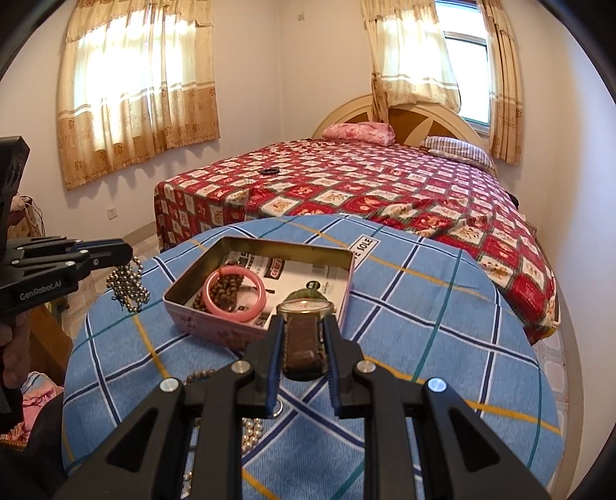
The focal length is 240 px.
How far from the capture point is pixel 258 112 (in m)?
2.232

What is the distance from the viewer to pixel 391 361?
207 mm

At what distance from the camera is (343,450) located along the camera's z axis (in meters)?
0.140

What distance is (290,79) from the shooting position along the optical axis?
2.185 metres

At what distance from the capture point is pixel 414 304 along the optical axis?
26.6 centimetres

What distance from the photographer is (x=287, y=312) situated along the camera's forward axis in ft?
0.397

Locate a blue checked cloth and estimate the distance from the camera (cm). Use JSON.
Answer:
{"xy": [424, 308], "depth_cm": 25.8}

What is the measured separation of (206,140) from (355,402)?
233.5 centimetres

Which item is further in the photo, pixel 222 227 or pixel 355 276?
pixel 222 227

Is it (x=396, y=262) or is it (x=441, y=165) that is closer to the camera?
(x=396, y=262)

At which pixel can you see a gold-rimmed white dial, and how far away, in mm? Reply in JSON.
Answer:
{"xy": [304, 308], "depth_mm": 124}

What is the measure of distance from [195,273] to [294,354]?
244mm

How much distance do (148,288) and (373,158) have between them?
1217 millimetres

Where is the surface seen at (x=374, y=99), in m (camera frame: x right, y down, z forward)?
(0.701, -1.563, 1.784)

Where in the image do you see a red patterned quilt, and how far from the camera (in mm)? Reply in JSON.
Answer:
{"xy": [385, 185], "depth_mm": 702}

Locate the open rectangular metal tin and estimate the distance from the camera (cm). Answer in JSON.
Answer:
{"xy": [254, 285], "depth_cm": 31.8}

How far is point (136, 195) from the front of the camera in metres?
1.580

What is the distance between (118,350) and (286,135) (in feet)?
9.627

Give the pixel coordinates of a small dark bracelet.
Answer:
(268, 170)

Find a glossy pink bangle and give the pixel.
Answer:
(235, 294)

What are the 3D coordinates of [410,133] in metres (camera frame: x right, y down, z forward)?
(1.033, -1.210, 1.797)

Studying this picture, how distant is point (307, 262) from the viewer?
13.09 inches

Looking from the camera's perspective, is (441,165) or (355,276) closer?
(355,276)
